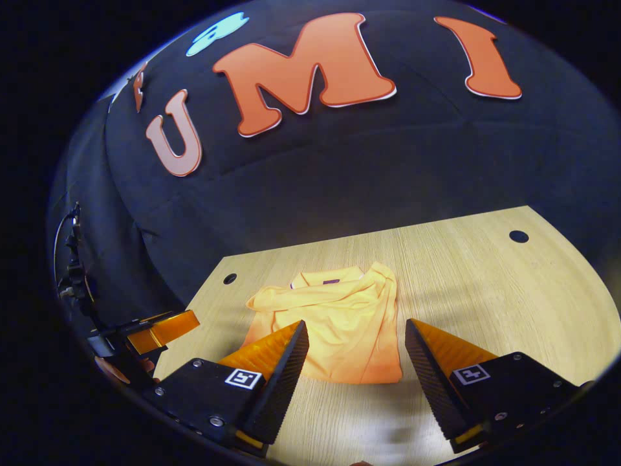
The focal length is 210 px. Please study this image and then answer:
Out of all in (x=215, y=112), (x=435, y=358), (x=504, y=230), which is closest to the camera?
(x=435, y=358)

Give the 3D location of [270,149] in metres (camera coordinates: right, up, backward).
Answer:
(-0.098, 0.215, -0.436)

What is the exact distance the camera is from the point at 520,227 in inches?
12.10

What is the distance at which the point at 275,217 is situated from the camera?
577 mm

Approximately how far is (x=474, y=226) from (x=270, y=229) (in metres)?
0.56

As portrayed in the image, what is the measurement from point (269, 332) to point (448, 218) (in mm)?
526

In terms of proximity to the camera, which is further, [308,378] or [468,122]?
[468,122]

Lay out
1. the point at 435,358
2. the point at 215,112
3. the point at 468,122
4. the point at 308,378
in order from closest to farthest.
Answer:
the point at 435,358 < the point at 308,378 < the point at 468,122 < the point at 215,112

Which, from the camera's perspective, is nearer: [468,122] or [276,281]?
[468,122]

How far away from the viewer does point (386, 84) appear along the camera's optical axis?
27.8cm

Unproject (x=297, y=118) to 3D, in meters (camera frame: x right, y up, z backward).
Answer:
(-0.038, 0.269, -0.371)

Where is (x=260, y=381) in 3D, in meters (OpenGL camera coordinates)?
(-0.026, -0.072, -0.067)

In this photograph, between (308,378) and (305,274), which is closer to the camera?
(308,378)

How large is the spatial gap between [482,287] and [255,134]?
0.58 m

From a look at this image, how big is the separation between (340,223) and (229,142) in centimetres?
37.9

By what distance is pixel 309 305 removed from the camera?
369 millimetres

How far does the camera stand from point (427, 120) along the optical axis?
0.31 metres

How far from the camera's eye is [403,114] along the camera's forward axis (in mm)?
317

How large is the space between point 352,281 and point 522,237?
0.42 m

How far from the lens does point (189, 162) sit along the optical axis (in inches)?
19.50

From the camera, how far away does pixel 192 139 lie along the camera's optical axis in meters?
0.44

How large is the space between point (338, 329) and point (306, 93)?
1.623 feet

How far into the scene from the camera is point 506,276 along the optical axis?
9.44 inches
